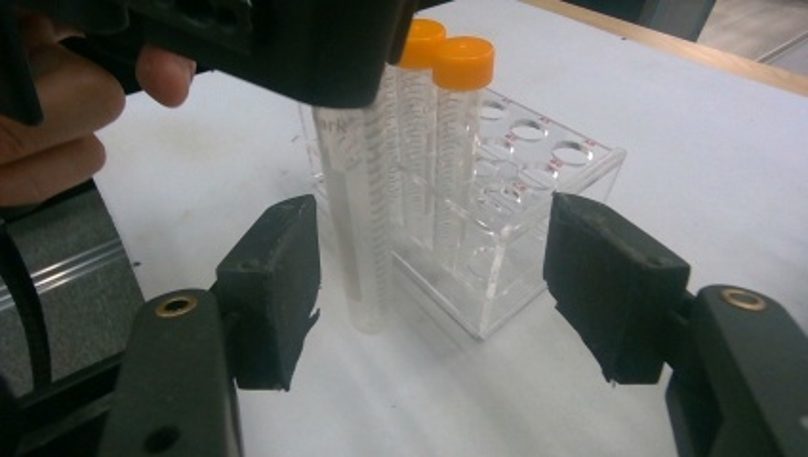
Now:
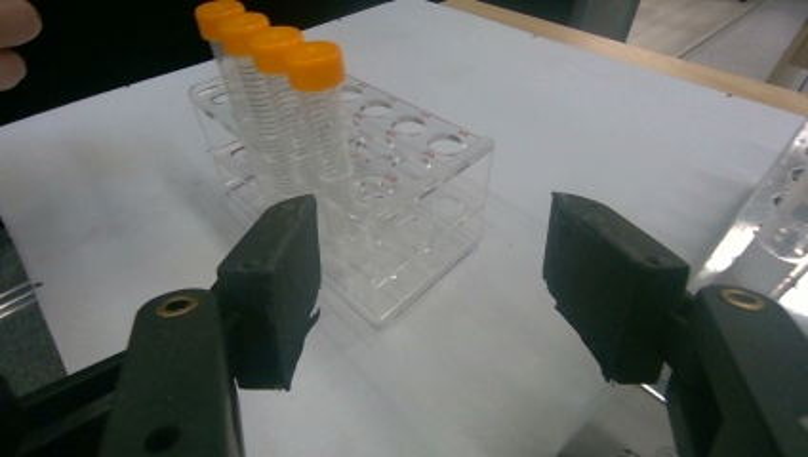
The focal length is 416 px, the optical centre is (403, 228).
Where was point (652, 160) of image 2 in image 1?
[767, 181]
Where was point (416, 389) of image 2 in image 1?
[522, 410]
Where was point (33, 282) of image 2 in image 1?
[131, 261]
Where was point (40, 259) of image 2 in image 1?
[138, 239]
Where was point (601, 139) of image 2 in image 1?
[706, 154]
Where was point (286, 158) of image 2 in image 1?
[402, 157]
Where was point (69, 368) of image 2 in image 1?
hidden
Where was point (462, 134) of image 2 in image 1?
[587, 143]
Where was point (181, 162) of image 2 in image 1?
[267, 151]
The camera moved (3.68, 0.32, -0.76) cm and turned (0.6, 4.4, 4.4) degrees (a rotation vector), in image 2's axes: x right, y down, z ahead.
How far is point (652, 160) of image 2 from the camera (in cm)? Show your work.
Match in image 1: (767, 181)
Lens distortion: small
Corrected for the turn = (767, 181) rotated by (-0.6, -4.4, -4.4) degrees = (710, 163)
Shift in x = 710 - 652 = 58 px
Pixels from centre = 710 - 403 = 307 px
Depth = (focal length · move right - pixels from centre · move ahead) / shift = (416 · 3.68 - 307 · (-0.76)) / 58 = (1530.88 - (-233.32)) / 58 = 1764.2 / 58 = 30.4 cm
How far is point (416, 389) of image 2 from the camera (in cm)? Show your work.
Match in image 1: (522, 410)
Lens distortion: small
Corrected for the turn = (522, 410) rotated by (-0.6, -4.4, -4.4) degrees = (502, 403)
Shift in x = 502 - 416 = 86 px
Pixels from centre = 502 - 403 = 99 px
Depth = (focal length · move right - pixels from centre · move ahead) / shift = (416 · 3.68 - 99 · (-0.76)) / 86 = (1530.88 - (-75.24)) / 86 = 1606.12 / 86 = 18.7 cm
